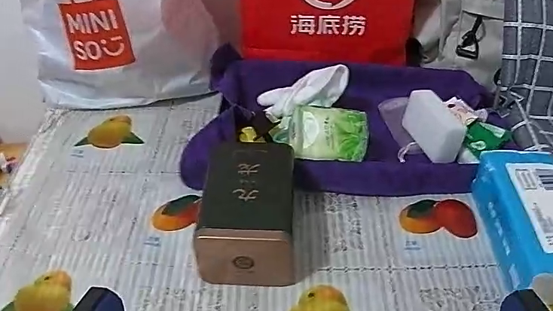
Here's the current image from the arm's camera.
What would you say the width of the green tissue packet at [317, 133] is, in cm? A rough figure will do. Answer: about 5 cm
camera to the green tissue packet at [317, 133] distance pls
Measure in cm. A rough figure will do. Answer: about 46 cm
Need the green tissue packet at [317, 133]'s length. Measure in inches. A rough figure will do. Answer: about 3 in
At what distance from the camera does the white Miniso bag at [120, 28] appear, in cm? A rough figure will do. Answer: about 48 cm
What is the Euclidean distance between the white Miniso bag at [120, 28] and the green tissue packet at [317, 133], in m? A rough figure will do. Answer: about 0.25 m
